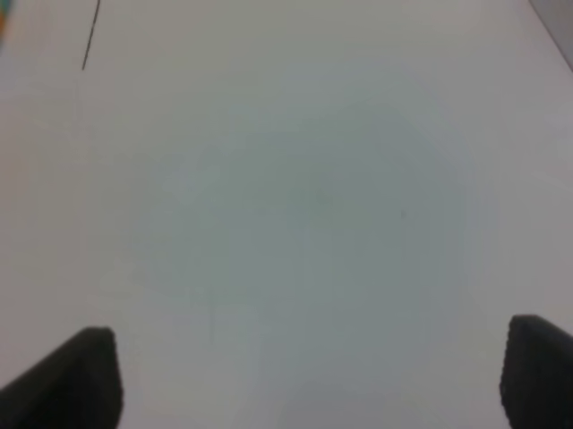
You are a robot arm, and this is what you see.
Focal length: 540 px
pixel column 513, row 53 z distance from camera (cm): 56
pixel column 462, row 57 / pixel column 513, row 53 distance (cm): 5
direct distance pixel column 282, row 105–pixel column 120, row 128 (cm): 15
